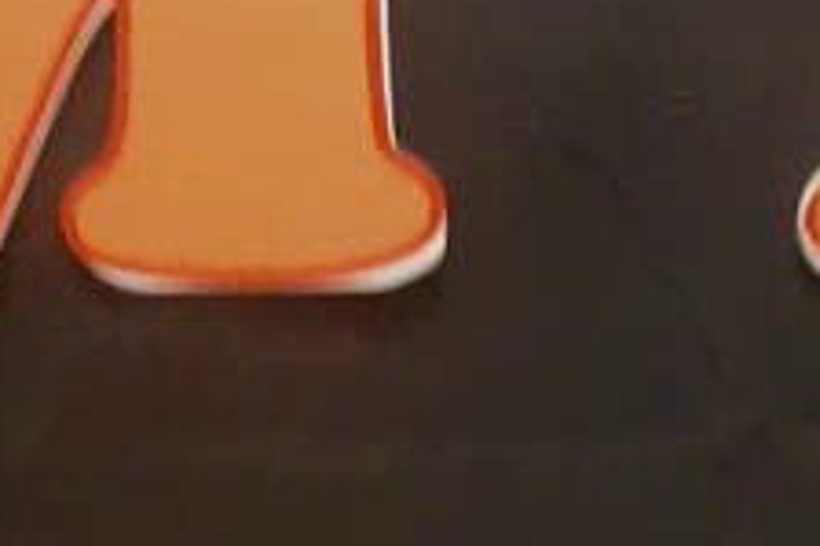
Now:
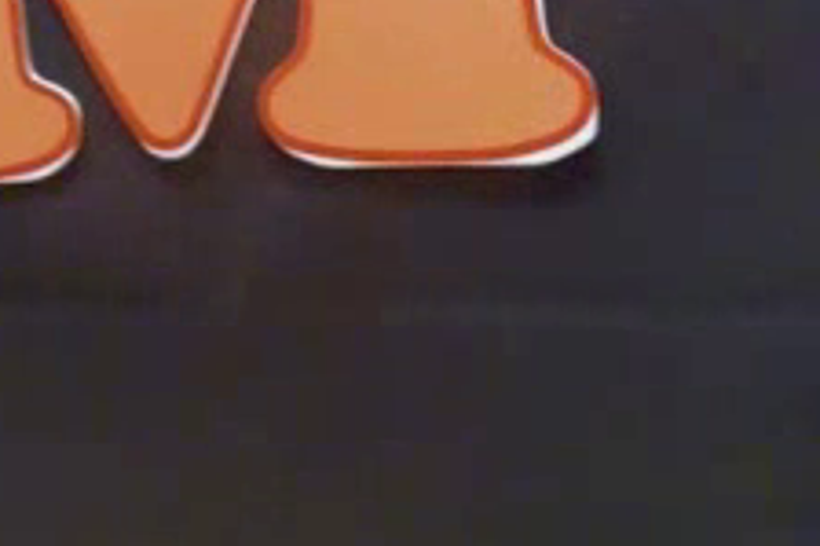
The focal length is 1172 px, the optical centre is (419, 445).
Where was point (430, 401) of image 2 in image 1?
[246, 543]
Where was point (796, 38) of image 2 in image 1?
[655, 143]
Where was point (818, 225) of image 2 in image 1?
[669, 342]
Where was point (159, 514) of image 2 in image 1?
out of view
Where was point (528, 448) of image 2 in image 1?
out of view
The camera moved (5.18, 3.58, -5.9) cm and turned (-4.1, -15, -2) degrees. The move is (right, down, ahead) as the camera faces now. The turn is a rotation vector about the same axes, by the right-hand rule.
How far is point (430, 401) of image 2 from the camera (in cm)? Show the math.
Match in image 1: (246, 543)
Lens distortion: too large to triangulate
Estimated depth ≈ 56.4 cm
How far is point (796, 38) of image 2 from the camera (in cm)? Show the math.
Match in image 1: (655, 143)
Lens distortion: too large to triangulate
Estimated depth ≈ 46.7 cm
